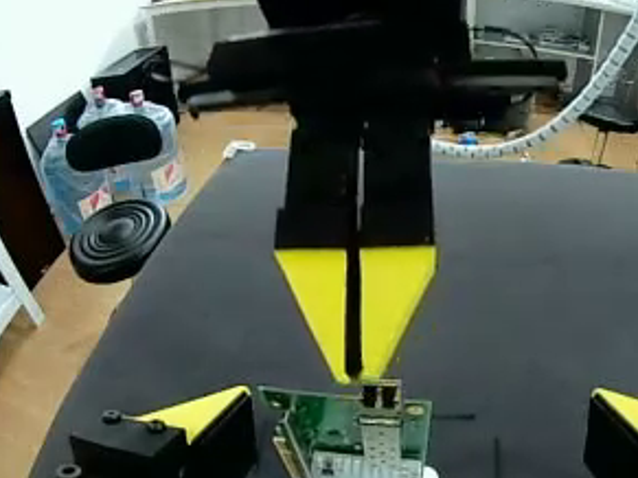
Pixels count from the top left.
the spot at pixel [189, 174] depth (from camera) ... 218 centimetres
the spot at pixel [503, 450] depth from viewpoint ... 28 centimetres
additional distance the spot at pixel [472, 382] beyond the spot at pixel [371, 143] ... 18 centimetres
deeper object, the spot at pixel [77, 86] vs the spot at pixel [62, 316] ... the spot at pixel [77, 86]
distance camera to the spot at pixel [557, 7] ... 215 centimetres
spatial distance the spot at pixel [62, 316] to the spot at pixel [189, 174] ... 96 centimetres
